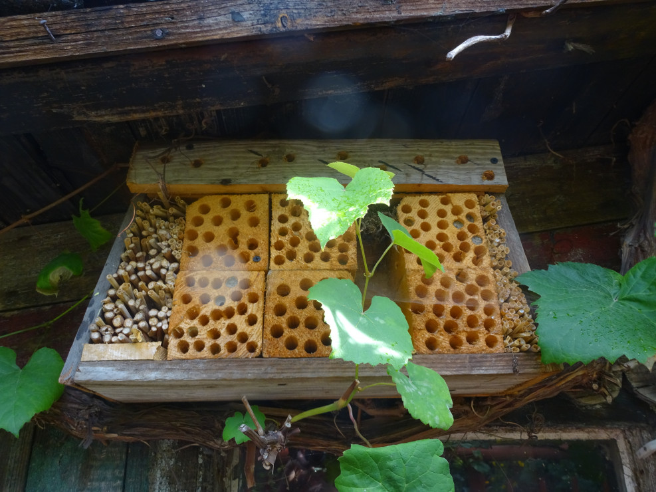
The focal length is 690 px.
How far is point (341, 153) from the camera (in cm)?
98.5
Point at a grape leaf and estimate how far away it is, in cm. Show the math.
Position in the image: (339, 199)
Edges: (306, 209), (393, 185)
Apparent span = sqrt((393 - 306)^2 + (209 - 185)^2) = 90 px
Real span ≈ 9.5 cm
Depth = focal length * real span / apparent span = 690 * 9.5 / 90 = 72.8 cm
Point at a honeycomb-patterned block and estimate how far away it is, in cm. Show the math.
Position in the image: (454, 312)
Edges: (406, 300), (500, 324)
Apparent span = sqrt((500 - 406)^2 + (324 - 300)^2) = 97 px
Real span ≈ 12.2 cm
Depth = focal length * real span / apparent span = 690 * 12.2 / 97 = 86.8 cm
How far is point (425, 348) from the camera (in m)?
0.837
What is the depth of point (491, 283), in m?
0.890
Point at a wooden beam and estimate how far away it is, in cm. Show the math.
Position in the image: (313, 160)
Edges: (129, 168), (502, 163)
Apparent span = sqrt((502 - 129)^2 + (168 - 163)^2) = 373 px
Real span ≈ 52.3 cm
Depth = focal length * real span / apparent span = 690 * 52.3 / 373 = 96.7 cm
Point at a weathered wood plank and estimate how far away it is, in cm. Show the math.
Position in the image: (294, 377)
Edges: (74, 380), (556, 370)
Apparent span = sqrt((556 - 74)^2 + (380 - 370)^2) = 482 px
Real span ≈ 57.6 cm
Depth = focal length * real span / apparent span = 690 * 57.6 / 482 = 82.5 cm
